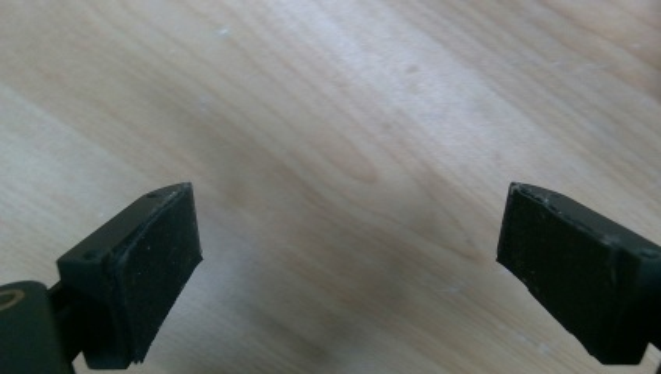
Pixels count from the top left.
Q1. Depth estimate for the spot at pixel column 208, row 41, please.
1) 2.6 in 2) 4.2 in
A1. 2) 4.2 in

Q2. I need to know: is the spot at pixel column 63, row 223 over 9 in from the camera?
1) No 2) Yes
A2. 1) No

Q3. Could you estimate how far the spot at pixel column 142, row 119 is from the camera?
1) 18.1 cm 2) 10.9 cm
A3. 2) 10.9 cm

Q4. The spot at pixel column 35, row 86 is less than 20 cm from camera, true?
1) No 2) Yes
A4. 2) Yes

